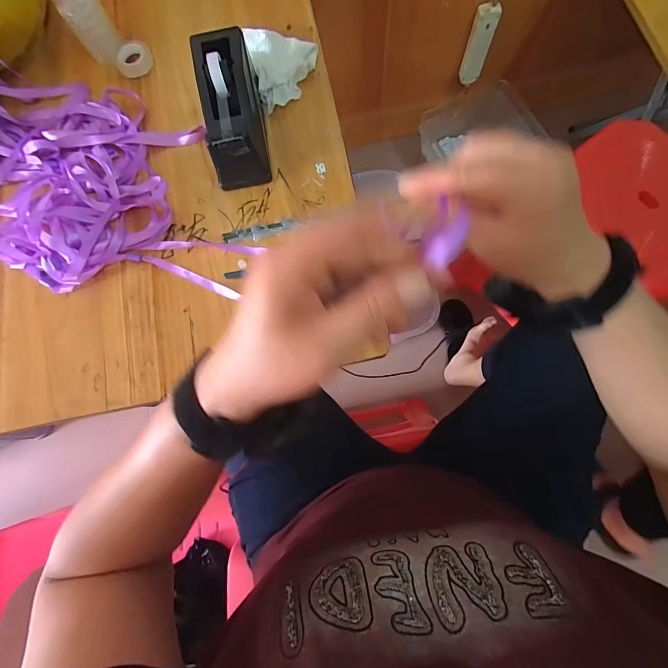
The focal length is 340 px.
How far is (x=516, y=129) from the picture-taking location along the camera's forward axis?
1.137 metres

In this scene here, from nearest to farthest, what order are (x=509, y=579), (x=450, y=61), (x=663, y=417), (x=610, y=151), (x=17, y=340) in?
(x=509, y=579) → (x=663, y=417) → (x=17, y=340) → (x=610, y=151) → (x=450, y=61)

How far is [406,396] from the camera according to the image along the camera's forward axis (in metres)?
1.066

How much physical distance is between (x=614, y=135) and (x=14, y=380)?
0.986m

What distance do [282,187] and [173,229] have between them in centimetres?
13.4

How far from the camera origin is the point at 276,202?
1.290 feet

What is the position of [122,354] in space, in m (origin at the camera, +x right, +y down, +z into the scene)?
(-0.225, 0.022, 0.366)

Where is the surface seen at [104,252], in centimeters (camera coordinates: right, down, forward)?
(-25.3, -9.0, 37.8)

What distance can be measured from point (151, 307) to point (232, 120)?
21.2 cm

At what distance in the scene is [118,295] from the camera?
0.383 metres

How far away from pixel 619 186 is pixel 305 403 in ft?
2.306

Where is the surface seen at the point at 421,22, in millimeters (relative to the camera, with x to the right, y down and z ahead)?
(222, -791, 875)

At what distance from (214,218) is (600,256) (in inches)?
14.43

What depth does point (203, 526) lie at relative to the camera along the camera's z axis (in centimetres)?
73.2

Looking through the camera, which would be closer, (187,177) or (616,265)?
(616,265)

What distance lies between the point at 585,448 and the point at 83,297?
702 mm

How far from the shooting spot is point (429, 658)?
0.610 ft

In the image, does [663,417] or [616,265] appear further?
[663,417]

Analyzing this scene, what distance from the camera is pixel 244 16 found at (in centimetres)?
45.9

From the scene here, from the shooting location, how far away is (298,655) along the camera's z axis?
197 mm

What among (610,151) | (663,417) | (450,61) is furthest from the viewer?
(450,61)

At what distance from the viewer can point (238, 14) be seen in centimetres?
46.1

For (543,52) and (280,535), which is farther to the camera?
(543,52)
